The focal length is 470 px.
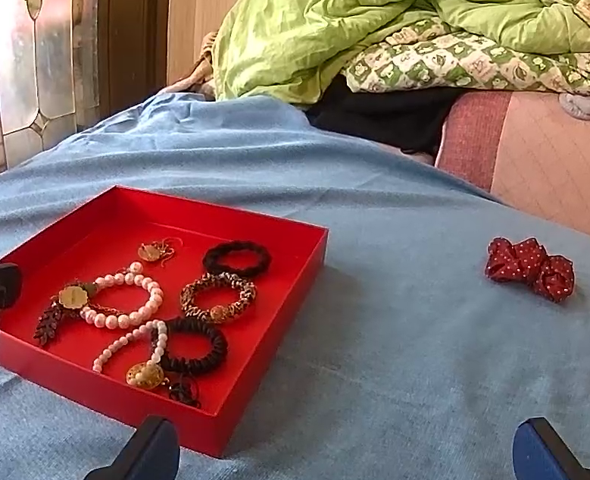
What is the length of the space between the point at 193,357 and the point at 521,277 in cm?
30.2

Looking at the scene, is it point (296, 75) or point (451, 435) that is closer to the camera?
point (451, 435)

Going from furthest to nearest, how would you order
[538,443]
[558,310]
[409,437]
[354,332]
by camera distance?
[558,310], [354,332], [409,437], [538,443]

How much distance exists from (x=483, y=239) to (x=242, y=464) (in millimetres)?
395

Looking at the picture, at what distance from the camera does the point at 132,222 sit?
467 mm

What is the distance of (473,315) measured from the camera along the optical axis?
0.37 metres

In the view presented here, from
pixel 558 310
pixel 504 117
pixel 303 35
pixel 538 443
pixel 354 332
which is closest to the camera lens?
pixel 538 443

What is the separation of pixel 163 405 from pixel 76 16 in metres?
1.11

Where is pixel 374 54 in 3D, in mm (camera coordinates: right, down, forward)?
(132, -329, 767)

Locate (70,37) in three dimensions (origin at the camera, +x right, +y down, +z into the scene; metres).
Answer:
(-0.569, -0.516, 0.992)

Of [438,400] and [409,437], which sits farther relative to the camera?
[438,400]

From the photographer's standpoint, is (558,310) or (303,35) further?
(303,35)

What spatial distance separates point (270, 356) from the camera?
0.30 m

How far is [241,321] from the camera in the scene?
0.34 meters

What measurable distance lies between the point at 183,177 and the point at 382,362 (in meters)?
0.36

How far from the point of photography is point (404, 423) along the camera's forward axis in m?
0.26

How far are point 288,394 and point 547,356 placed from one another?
21.1 cm

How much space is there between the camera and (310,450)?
24.1 cm

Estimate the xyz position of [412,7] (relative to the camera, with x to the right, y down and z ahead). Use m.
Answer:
(0.203, -0.434, 0.764)

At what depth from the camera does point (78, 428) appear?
0.24 m

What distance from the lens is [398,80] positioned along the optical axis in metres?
0.73

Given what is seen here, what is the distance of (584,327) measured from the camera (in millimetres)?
362

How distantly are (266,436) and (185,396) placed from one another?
2.12 inches
